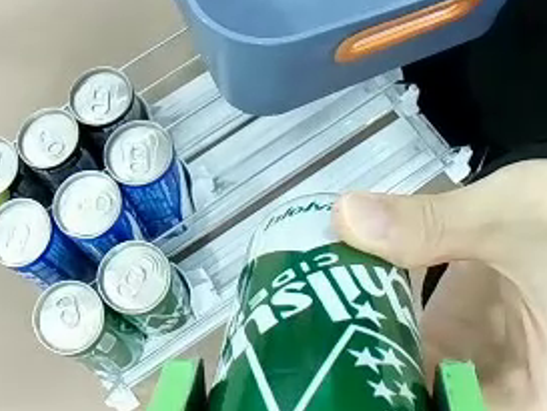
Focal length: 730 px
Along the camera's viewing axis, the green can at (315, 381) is 12.0cm out.
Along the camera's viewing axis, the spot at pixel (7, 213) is 50.8cm out.
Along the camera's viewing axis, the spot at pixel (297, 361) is 12.6cm out.
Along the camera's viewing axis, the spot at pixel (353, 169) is 65.4cm out.
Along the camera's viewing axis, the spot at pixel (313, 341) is 13.1cm out.
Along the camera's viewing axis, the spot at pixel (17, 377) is 61.0cm out.
